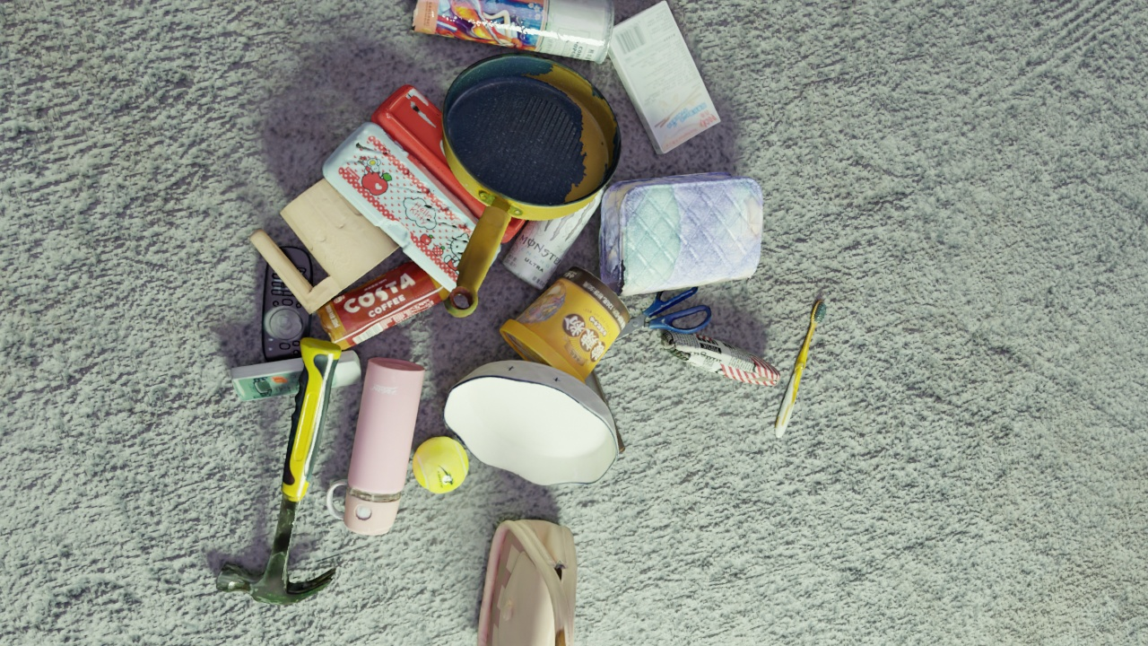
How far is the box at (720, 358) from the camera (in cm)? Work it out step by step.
Edge pixels: (661, 337), (780, 379)
Physical size parallel to the image plane ≈ 15.8 cm
Size in pixels = √((780 - 661)² + (379 - 337)²) = 126 px
Focal length ≈ 820 px
Distance = focal length × physical size / size in pixels = 820 × 15.8 / 126 = 102.8 cm
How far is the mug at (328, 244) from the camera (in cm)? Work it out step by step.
Edge pixels: (280, 279), (360, 213)
Physical size parallel to the image plane ≈ 11.1 cm
Size in pixels = √((360 - 280)² + (279 - 213)²) = 104 px
Distance = focal length × physical size / size in pixels = 820 × 11.1 / 104 = 87.5 cm
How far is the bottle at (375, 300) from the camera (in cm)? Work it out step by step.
Edge pixels: (325, 332), (432, 278)
Physical size parallel to the image plane ≈ 13.4 cm
Size in pixels = √((432 - 325)² + (332 - 278)²) = 120 px
Distance = focal length × physical size / size in pixels = 820 × 13.4 / 120 = 91.6 cm
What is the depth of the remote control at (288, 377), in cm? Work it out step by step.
Edge pixels: (233, 386), (361, 367)
Physical size parallel to the image plane ≈ 14.4 cm
Size in pixels = √((361 - 233)² + (386 - 367)²) = 129 px
Distance = focal length × physical size / size in pixels = 820 × 14.4 / 129 = 91.5 cm
